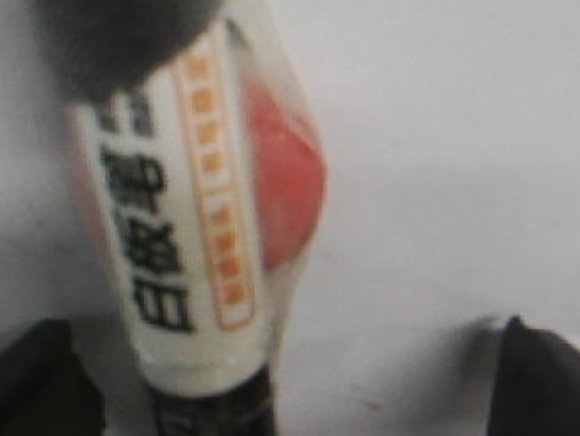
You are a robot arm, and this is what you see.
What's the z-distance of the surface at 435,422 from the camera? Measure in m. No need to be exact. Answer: Approximately 0.14 meters
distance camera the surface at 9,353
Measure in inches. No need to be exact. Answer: Approximately 4 inches
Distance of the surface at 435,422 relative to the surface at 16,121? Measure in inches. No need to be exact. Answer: Approximately 3 inches
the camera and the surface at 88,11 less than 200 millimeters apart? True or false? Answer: True
